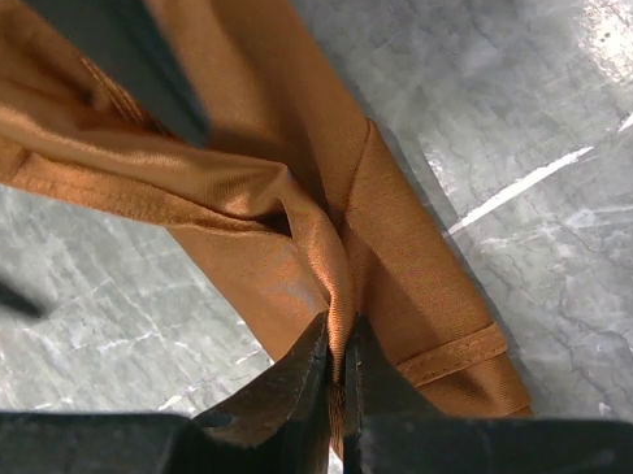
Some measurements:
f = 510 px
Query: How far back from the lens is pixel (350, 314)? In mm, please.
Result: 139 mm
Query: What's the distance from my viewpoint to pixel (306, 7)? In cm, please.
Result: 17.0 cm
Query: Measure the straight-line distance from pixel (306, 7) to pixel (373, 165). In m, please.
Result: 0.058 m
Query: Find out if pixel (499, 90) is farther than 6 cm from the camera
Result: yes
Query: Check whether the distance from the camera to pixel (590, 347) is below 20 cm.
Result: yes
